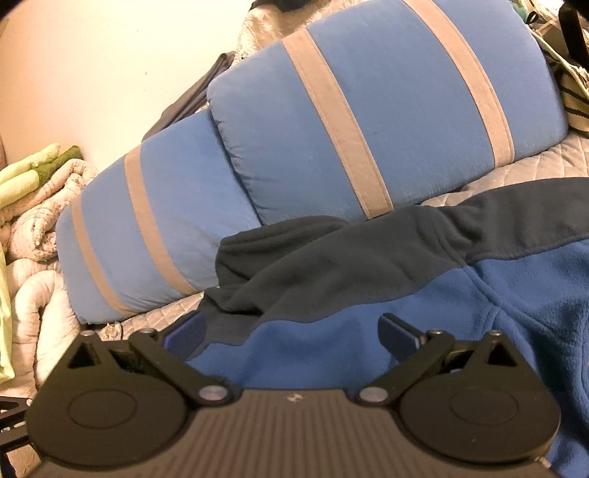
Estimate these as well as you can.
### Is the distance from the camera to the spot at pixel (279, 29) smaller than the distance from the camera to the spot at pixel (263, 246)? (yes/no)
no

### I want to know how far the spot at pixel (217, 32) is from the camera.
553 mm

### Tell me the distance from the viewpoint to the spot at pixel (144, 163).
447 mm

